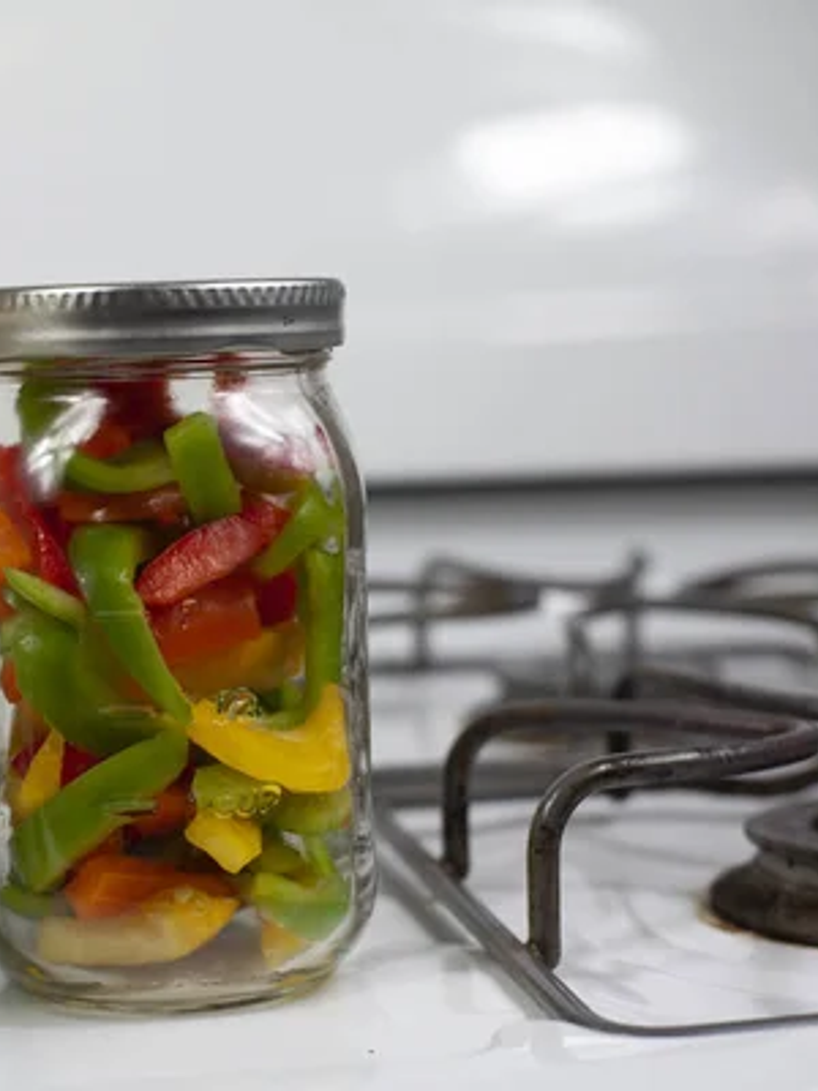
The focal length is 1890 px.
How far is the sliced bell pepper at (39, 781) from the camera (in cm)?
47.5
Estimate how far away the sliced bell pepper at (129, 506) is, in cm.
47.1
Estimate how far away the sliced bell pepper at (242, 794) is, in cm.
46.3
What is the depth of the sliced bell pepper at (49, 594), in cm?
46.7
